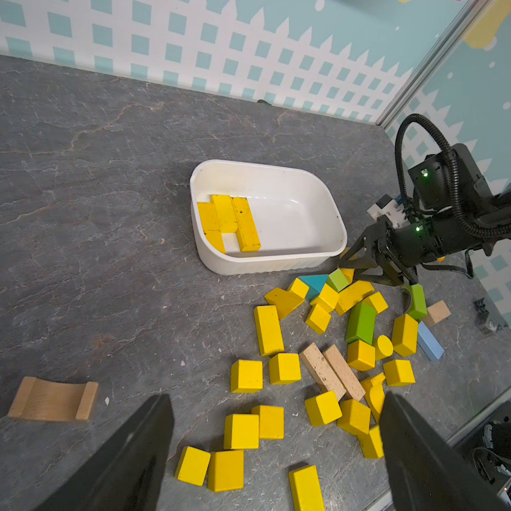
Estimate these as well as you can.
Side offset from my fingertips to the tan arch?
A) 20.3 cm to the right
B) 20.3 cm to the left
B) 20.3 cm to the left
